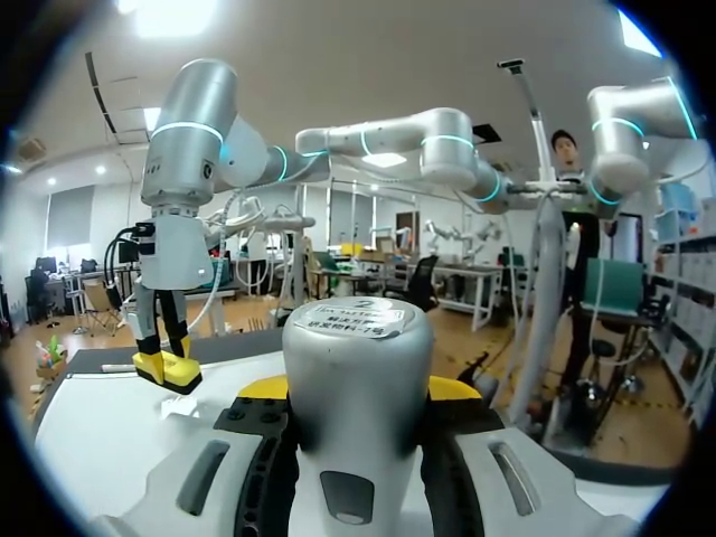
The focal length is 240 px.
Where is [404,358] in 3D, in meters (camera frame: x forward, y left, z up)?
(0.065, -0.012, -0.023)

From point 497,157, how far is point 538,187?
346.5cm

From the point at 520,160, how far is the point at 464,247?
6.380ft

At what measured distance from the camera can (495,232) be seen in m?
2.95

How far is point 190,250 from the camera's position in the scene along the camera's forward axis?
0.21 metres

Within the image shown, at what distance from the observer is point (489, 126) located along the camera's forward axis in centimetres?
227.7

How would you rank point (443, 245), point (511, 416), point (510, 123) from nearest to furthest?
point (511, 416)
point (510, 123)
point (443, 245)

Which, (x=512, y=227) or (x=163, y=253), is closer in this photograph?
(x=163, y=253)

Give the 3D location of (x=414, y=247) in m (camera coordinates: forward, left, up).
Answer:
(4.831, -1.052, 0.610)

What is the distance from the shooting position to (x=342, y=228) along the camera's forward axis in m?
5.06

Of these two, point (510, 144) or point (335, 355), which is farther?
point (510, 144)

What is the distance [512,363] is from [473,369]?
30.4 cm

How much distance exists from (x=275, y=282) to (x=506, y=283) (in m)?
4.07

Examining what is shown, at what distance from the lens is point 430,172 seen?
1.500ft

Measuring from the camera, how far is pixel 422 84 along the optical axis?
172.0 cm

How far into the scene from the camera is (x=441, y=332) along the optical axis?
2.62 metres

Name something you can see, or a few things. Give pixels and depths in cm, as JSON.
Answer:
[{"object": "probe", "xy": [357, 369], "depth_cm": 6.1}]

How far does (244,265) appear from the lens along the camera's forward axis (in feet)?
13.58
